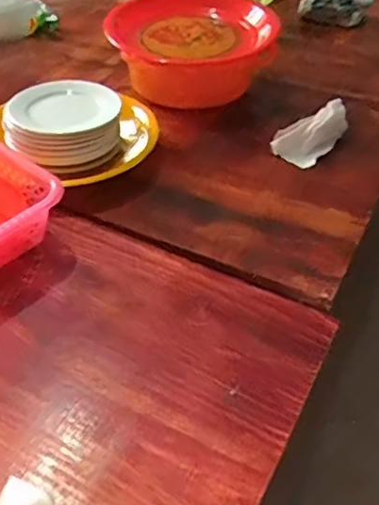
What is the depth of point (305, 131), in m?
0.764
